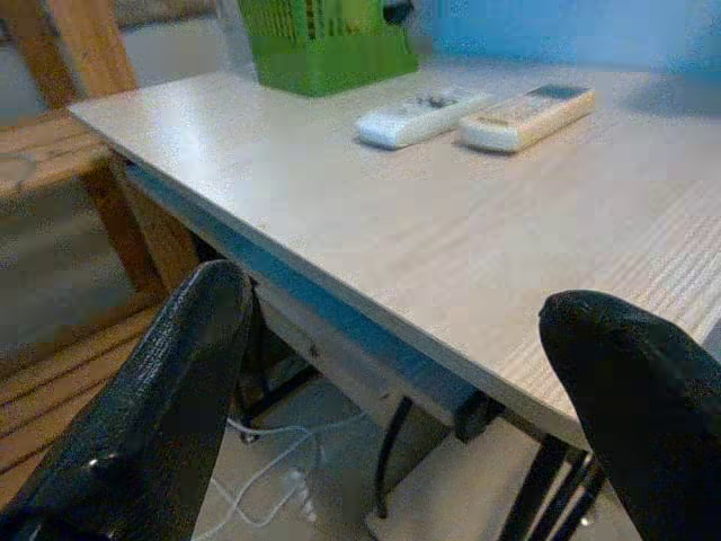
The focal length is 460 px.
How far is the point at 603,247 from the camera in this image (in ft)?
0.74

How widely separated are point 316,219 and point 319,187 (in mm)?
43

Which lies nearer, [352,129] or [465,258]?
[465,258]

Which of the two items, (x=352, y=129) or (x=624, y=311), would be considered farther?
(x=352, y=129)

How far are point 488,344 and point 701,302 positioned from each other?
0.10 meters

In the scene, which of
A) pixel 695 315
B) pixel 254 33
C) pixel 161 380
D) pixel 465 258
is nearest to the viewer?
pixel 161 380

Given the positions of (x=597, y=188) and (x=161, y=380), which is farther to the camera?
(x=597, y=188)

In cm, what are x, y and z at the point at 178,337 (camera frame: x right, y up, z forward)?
(-2.8, -1.1, 7.0)

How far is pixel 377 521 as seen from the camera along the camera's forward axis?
748 millimetres

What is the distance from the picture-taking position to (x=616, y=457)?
0.08m

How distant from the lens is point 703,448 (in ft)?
0.21

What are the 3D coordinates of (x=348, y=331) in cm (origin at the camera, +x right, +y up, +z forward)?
(-0.7, -3.7, 26.2)

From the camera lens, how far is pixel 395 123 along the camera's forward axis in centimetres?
34.9

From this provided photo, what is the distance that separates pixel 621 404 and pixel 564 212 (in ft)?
0.65

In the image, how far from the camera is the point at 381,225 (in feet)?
0.86

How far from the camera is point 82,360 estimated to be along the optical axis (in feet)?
3.39

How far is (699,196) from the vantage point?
0.26 metres

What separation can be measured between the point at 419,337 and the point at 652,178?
19.3 cm

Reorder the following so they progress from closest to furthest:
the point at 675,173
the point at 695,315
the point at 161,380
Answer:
the point at 161,380
the point at 695,315
the point at 675,173

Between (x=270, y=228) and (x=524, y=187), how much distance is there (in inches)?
6.18

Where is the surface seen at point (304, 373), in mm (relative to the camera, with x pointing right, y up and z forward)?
(-128, -244, 1044)

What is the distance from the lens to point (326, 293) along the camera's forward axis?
28.9cm

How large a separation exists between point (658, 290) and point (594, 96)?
0.25m
